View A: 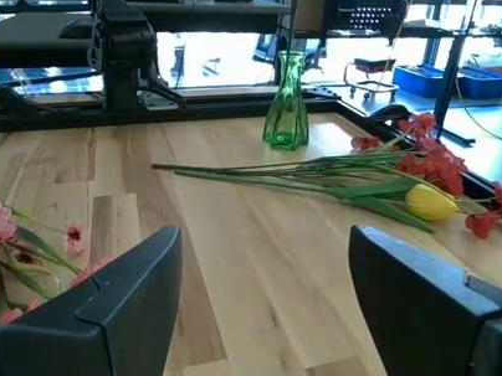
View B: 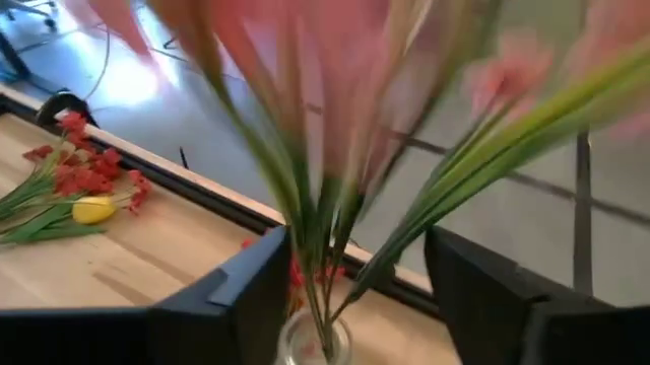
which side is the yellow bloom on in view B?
Left.

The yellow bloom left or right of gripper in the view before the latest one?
Right.

